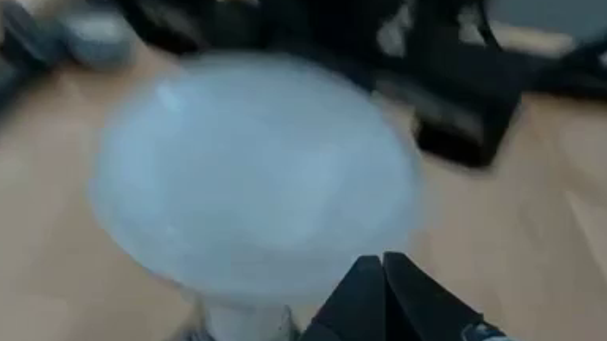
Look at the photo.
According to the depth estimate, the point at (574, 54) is 21.6 in from the camera.
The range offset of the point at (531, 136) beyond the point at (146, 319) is 8.2 in.
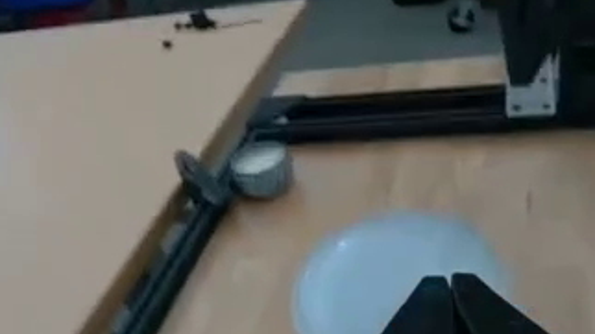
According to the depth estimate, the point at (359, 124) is 25.7 in from the camera.
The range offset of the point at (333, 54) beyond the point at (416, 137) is 79.4 in.
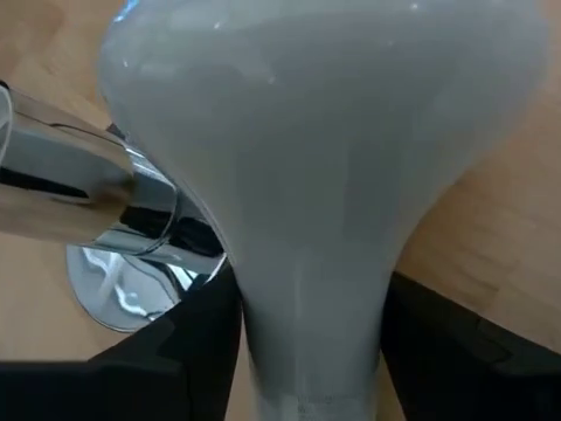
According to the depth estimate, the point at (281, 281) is 3.3 in from the camera.
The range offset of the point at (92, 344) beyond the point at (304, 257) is 3.5 in.
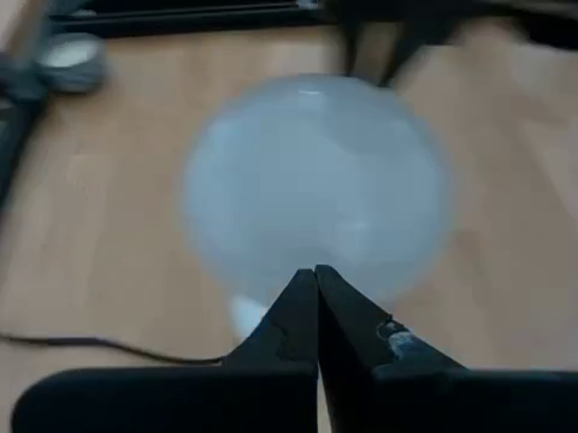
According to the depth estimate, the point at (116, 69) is 16.0 in from the camera.
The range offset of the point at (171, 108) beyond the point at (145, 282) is 3.8 in.
